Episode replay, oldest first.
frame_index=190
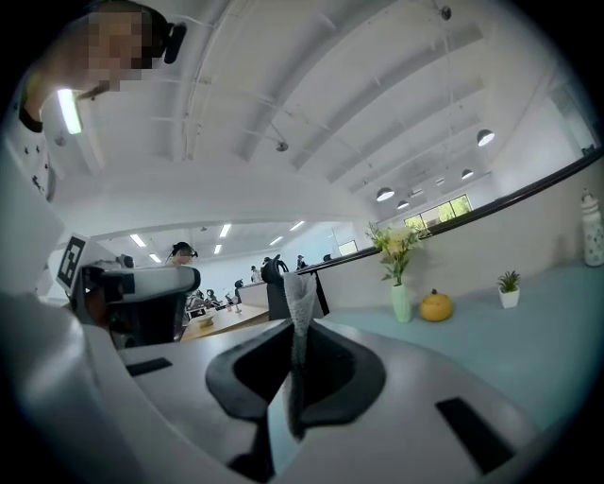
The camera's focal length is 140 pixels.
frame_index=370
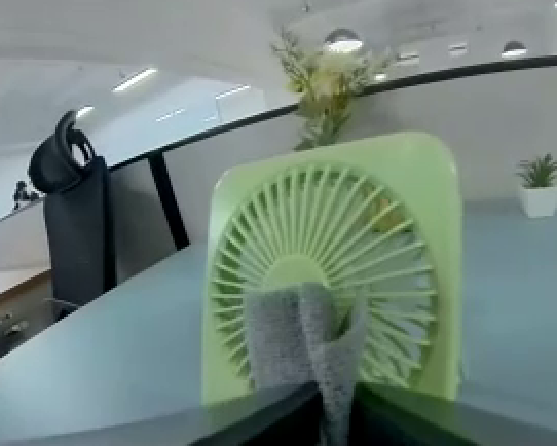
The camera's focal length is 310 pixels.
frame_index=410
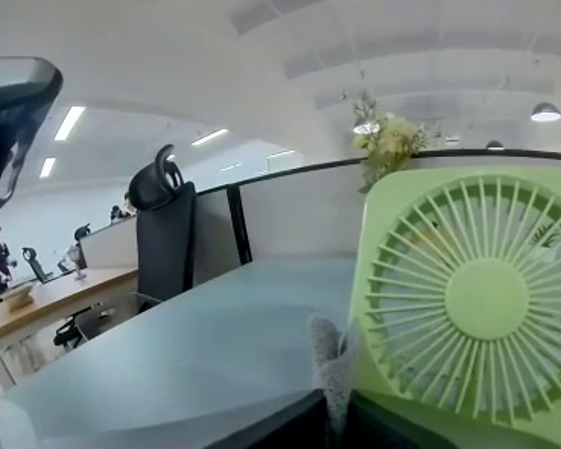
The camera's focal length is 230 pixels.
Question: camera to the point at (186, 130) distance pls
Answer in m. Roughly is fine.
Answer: 4.8m

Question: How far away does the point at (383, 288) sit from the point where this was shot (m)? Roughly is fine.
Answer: 0.1m

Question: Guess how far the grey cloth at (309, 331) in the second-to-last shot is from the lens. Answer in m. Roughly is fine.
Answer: 0.1m

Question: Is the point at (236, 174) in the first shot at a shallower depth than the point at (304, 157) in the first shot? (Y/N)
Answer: Y

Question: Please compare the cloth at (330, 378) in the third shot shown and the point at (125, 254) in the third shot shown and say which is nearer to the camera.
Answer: the cloth at (330, 378) in the third shot shown

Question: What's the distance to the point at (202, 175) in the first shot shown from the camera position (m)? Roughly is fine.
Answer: 2.0m

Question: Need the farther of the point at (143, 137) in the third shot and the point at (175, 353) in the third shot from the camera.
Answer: the point at (143, 137) in the third shot

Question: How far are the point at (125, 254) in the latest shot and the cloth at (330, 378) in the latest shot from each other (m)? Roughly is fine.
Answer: 1.4m

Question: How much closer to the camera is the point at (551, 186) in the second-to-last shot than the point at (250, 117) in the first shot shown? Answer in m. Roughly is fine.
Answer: 1.5m

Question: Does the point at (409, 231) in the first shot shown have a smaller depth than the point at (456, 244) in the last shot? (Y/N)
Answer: N

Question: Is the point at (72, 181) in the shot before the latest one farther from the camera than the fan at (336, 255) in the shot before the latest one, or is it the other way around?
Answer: the point at (72, 181) in the shot before the latest one

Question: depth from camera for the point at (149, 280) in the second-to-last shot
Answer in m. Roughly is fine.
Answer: 0.5m

